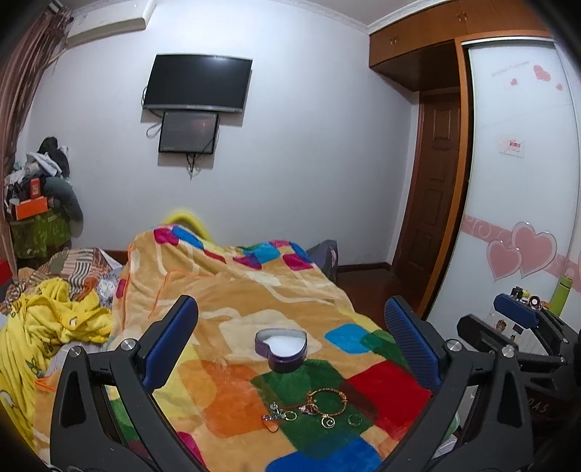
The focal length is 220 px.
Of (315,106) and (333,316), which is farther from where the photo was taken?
(315,106)

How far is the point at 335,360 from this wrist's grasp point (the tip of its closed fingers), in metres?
0.317

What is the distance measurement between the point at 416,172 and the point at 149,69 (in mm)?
2523

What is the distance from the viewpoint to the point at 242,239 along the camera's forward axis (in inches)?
66.77

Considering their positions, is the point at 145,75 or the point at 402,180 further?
the point at 402,180

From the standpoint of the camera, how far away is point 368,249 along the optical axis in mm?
2196

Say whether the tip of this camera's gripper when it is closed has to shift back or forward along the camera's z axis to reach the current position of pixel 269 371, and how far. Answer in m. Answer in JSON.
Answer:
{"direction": "forward", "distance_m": 0.203}

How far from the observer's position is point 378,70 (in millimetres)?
1571

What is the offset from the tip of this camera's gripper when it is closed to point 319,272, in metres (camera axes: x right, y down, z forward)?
(0.117, 0.123, 0.790)

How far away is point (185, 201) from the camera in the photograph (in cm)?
145.7

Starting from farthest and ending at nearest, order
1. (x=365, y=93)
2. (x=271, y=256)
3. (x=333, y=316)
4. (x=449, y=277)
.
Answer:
(x=365, y=93)
(x=449, y=277)
(x=271, y=256)
(x=333, y=316)

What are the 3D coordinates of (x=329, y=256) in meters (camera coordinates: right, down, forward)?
(0.295, 0.168, 1.693)

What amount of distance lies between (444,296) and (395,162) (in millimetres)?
1427

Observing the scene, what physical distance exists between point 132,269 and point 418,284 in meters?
2.228

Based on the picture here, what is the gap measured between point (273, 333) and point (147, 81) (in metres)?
1.740

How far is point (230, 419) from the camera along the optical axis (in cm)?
20.6

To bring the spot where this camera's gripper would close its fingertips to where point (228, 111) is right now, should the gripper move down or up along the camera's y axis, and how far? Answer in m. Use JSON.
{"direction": "up", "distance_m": 0.866}

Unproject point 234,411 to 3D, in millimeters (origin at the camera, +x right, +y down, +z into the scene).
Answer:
(-74, 232, 218)

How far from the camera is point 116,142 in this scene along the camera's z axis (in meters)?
1.124

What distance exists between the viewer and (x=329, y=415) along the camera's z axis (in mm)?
241

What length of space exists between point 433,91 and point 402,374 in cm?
241.7

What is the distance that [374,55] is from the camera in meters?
1.459

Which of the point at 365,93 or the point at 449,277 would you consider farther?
the point at 365,93

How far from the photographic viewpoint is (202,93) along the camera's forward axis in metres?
1.191

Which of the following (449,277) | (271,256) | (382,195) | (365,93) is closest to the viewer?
(271,256)

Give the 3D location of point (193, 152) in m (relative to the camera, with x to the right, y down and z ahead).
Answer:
(-0.643, -0.541, 1.310)

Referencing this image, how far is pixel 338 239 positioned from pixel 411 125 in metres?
1.473
